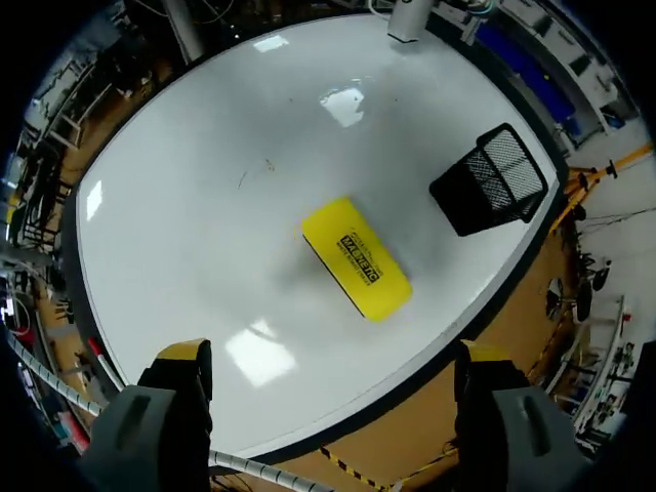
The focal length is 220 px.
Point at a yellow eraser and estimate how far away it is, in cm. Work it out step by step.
Position in the image: (354, 255)
Opposite edges: (320, 208), (394, 310)
Apparent span = sqrt((394 - 320)^2 + (310 - 208)^2) = 126 px
Physical span: about 10.9 cm
Depth = focal length * physical span / apparent span = 220 * 10.9 / 126 = 19.0 cm
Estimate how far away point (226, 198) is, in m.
0.206
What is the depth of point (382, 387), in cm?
19.3
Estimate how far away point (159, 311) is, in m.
0.186
